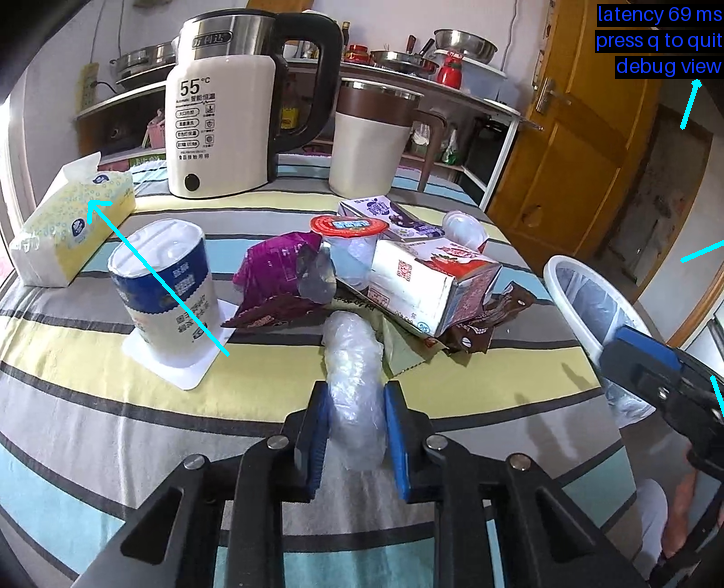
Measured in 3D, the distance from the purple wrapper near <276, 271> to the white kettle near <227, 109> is 21.1 centimeters.
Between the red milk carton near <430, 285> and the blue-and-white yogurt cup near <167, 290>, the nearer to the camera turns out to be the blue-and-white yogurt cup.
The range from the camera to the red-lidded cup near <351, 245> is 14.9 centimeters.
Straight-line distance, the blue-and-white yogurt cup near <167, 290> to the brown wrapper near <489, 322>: 18.1 centimeters.
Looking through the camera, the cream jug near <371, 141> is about 23.7 centimeters away.
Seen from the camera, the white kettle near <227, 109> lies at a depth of 19.1 centimeters.
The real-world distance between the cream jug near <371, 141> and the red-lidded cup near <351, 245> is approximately 16.2 centimeters.
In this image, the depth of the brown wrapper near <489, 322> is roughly 17.0 centimeters.
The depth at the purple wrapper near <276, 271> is 12.6 centimeters.
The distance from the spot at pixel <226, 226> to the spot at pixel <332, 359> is 17.1 centimeters.
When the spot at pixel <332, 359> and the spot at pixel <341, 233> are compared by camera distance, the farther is the spot at pixel <341, 233>.
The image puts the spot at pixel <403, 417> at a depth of 8.9 centimeters.
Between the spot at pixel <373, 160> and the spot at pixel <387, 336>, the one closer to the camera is the spot at pixel <387, 336>.
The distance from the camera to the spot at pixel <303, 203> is 26.6 centimeters.
